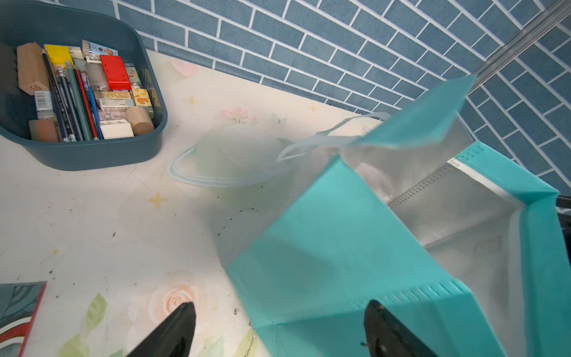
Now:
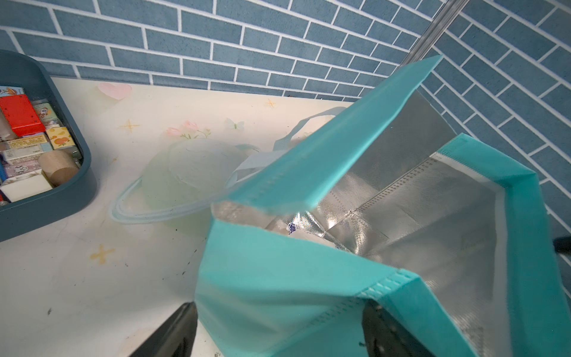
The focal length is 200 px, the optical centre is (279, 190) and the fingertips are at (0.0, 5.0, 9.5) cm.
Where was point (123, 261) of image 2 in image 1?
[173, 211]
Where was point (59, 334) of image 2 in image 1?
[118, 254]
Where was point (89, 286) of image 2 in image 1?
[144, 223]
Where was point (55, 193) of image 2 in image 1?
[136, 140]
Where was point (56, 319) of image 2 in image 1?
[117, 242]
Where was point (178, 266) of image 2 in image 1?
[215, 228]
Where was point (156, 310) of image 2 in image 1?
[193, 259]
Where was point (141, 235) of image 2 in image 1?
[189, 194]
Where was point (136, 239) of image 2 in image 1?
[185, 196]
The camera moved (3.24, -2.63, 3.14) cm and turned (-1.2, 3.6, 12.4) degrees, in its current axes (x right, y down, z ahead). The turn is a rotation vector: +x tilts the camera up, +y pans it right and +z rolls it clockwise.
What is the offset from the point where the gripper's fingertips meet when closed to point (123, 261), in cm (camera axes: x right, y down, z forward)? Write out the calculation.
Match in image 1: (173, 211)
Lens distortion: small
Corrected for the turn = (173, 211) rotated by (1.2, -3.6, -12.4) degrees = (164, 232)
Disparity in x = 164 - 123 = 41 px
Pixels from centre = 164 - 279 = -115 px
Depth = (focal length * move right - pixels from centre * move ahead) / disparity = (200 * 3.24 - (-115) * 3.14) / 41 = (648 - (-361.1)) / 41 = 1009.1 / 41 = 24.6 cm
Right of the camera ~ -19.2 cm
Down from the camera ~ 8.0 cm
Offset = (right, down, depth) - fingertips = (-19.2, 8.0, 24.6) - (0.0, 5.0, 9.5) = (-19.2, 3.0, 15.1) cm
Between the fingers? no
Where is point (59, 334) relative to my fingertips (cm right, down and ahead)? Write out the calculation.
Match in image 1: (118, 254)
Lens distortion: small
Corrected for the turn = (118, 254) rotated by (1.2, -3.6, -12.4) degrees = (116, 288)
Disparity in x = 116 - 59 = 57 px
Pixels from centre = 116 - 279 = -163 px
Depth = (focal length * move right - pixels from centre * move ahead) / disparity = (200 * 3.24 - (-163) * 3.14) / 57 = (648 - (-511.82)) / 57 = 1159.82 / 57 = 20.3 cm
Right of the camera ~ -22.5 cm
Down from the camera ~ 13.6 cm
Offset = (right, down, depth) - fingertips = (-22.5, 13.6, 20.3) - (0.0, 5.0, 9.5) = (-22.5, 8.6, 10.8) cm
Between the fingers? no
